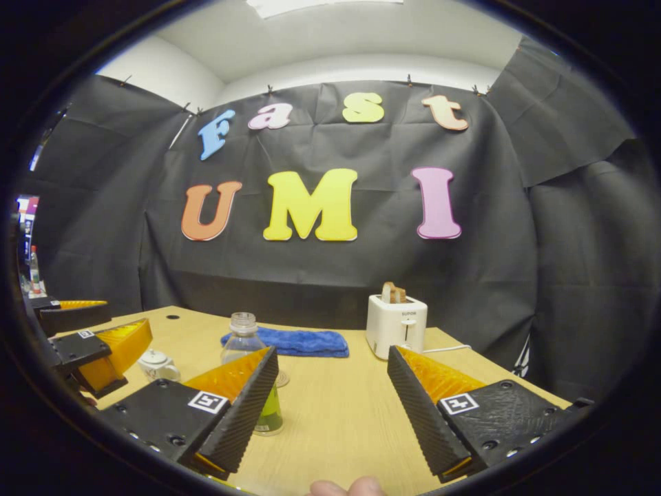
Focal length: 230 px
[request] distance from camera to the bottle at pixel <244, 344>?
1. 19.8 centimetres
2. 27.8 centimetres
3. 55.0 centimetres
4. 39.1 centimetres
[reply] 1.
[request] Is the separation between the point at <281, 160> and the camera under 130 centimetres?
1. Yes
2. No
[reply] 1.
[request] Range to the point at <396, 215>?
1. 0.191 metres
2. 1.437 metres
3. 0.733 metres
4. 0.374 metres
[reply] 3.
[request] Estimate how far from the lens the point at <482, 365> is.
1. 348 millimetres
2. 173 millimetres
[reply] 1.
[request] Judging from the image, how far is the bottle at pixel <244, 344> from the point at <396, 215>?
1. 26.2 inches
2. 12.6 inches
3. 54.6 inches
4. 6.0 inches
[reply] 1.
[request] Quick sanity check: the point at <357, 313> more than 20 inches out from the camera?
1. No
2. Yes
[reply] 2.
